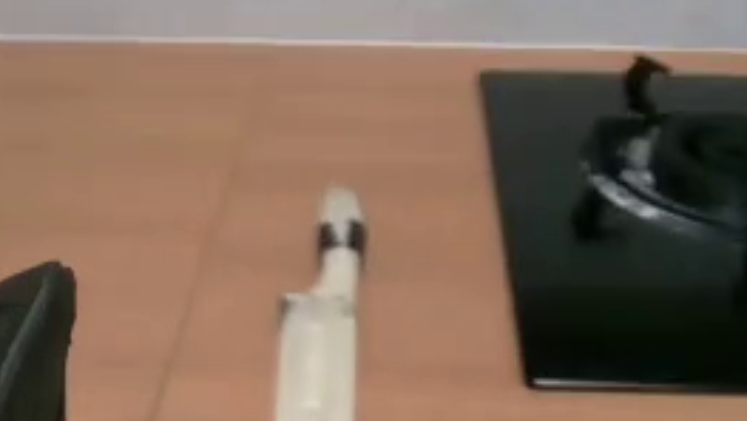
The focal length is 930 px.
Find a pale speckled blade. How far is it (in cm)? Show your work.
Position in the image: (319, 348)
Endpoints: (279, 346), (356, 350)
Span in pixels = √((356 − 279)² + (350 − 346)²) = 77 px
Real span ≈ 4.1 cm
Distance = focal length × real span ÷ span in pixels = 930 × 4.1 ÷ 77 = 49.5 cm
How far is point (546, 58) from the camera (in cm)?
87.2
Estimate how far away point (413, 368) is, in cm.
50.6
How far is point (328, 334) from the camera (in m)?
0.51
